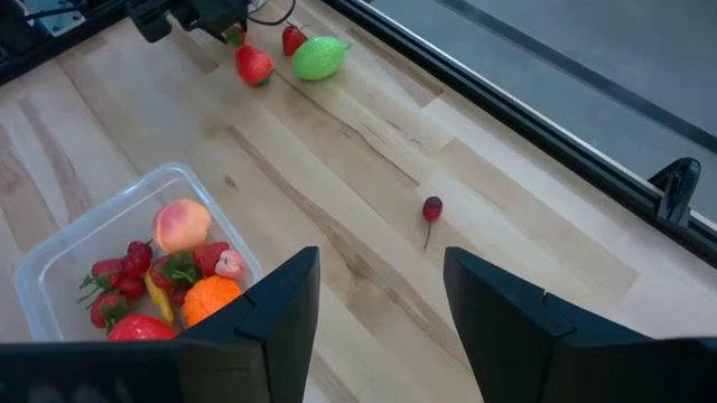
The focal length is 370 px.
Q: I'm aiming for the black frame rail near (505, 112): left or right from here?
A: Right.
